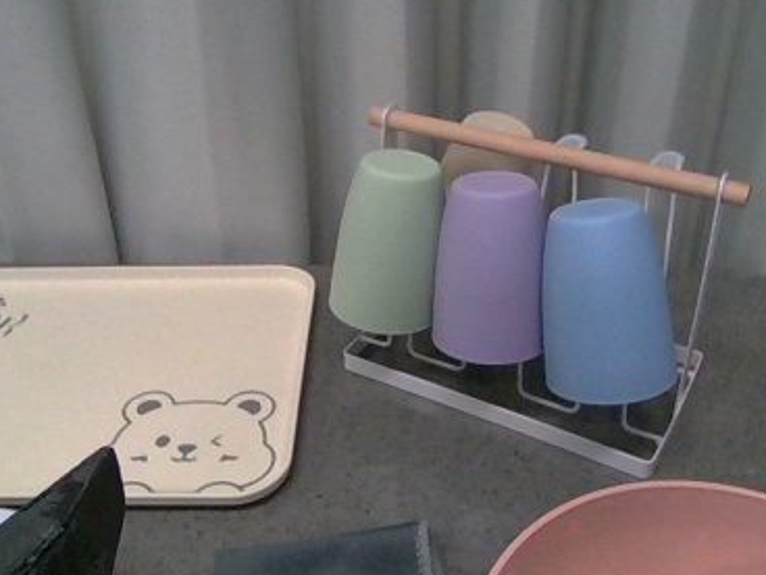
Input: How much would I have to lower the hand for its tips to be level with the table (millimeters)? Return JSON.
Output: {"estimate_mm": 300}
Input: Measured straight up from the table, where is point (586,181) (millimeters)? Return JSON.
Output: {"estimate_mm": 154}
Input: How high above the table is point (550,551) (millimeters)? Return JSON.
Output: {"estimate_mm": 84}
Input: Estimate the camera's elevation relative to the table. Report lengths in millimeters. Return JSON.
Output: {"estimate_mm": 371}
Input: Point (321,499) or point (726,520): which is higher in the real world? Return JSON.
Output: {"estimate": "point (726,520)"}
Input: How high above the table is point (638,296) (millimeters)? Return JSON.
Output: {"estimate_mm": 125}
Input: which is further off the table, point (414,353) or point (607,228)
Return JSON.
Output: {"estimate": "point (607,228)"}
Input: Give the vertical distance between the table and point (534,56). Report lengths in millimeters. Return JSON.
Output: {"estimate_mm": 184}
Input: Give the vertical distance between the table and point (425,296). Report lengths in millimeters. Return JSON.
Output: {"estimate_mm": 84}
